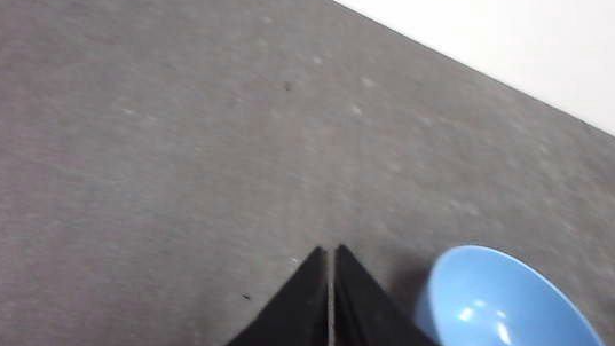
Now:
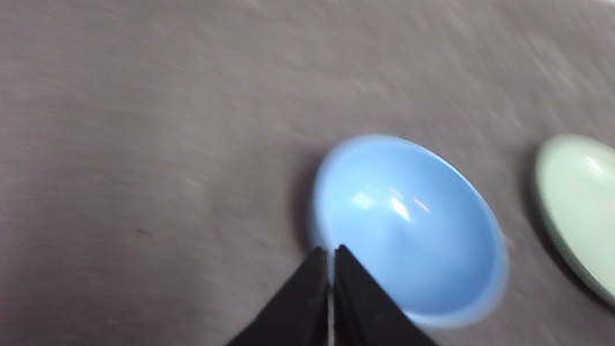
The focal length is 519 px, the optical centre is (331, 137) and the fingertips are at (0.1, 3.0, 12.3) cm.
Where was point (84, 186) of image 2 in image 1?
[197, 238]
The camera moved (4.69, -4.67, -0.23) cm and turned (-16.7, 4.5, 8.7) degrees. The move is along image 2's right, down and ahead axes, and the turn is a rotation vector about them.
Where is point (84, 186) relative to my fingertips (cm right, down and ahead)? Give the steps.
Match in image 1: (197, 238)
Lens distortion: small
Without the rotation = (197, 238) rotated by (16.7, -4.5, -8.7) degrees = (161, 109)
Disparity in x = 161 - 84 = 77 px
Pixels from centre = 161 - 331 = -170 px
Depth = (focal length * move right - pixels from centre * move ahead) / disparity = (519 * 4.69 - (-170) * (-0.23)) / 77 = (2434.11 - 39.1) / 77 = 2395.01 / 77 = 31.1 cm
Right of the camera = (x - centre x) * depth / focal length = (84 - 331) * 31.1 / 519 = -14.8 cm
Down from the camera = (y - centre y) * depth / focal length = (186 - 137) * 31.1 / 519 = 2.9 cm
From the fingertips = (right, down, depth) - fingertips = (-14.8, 2.9, 31.1) - (0.1, 3.0, 12.3) = (-14.9, -0.1, 18.8) cm
Between the fingers? no
